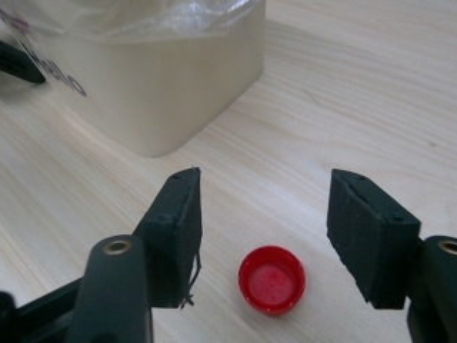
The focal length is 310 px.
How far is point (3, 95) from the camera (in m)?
0.280
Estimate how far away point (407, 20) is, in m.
0.301
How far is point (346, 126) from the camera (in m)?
0.223
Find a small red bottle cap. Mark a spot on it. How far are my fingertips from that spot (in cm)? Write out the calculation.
Where the fingertips would meet: pixel (262, 189), depth ≈ 11.2 cm
Small red bottle cap: pixel (272, 279), depth ≈ 15.9 cm
Forward = object depth - fingertip depth = 15.9 - 11.2 = 4.7 cm
Right of the fingertips ≈ 0.9 cm
Down from the fingertips ≈ 4.9 cm
Distance = √(forward² + right² + down²) = √(4.7² + 0.9² + 4.9²) = 6.8 cm
